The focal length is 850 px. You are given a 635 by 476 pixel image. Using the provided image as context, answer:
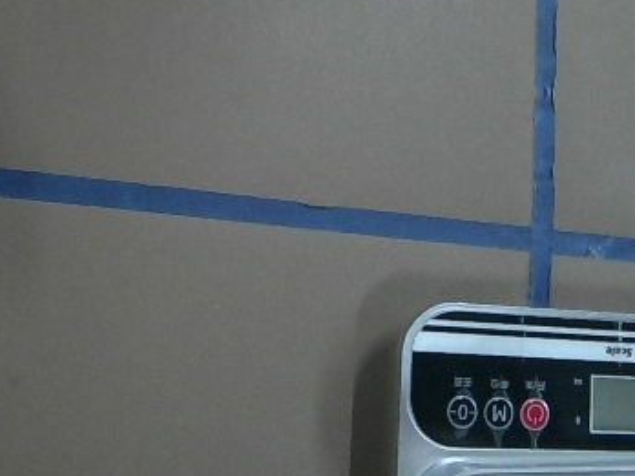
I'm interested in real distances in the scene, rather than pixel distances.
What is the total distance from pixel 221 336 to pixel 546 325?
4.79 inches

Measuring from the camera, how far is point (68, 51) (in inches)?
11.56

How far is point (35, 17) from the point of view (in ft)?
0.953

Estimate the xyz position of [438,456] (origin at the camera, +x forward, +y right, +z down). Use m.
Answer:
(0.311, 0.043, 0.078)

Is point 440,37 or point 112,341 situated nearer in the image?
point 112,341

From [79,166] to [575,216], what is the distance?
20.0 cm

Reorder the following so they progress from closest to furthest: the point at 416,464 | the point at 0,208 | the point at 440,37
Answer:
the point at 0,208 → the point at 416,464 → the point at 440,37

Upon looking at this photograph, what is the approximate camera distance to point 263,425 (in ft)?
1.013

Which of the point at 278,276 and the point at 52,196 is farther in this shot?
the point at 278,276

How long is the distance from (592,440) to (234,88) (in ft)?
0.616

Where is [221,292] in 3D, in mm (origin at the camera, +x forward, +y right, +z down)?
(307, -35, 20)

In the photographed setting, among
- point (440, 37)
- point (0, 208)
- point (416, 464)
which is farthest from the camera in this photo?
point (440, 37)

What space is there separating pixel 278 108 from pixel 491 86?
91 mm

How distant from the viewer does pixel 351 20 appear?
330 millimetres

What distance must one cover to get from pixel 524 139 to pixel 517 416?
11.0 cm

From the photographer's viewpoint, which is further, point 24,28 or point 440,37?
point 440,37

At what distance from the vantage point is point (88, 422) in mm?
289

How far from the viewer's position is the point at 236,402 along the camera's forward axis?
30.6cm

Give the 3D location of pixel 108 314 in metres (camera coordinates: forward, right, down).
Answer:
(0.293, -0.073, 0.027)

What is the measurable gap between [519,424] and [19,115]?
0.694 ft

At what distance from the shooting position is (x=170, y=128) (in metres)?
0.304

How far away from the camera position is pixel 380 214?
33.0 cm

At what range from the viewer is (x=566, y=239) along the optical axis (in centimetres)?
35.6
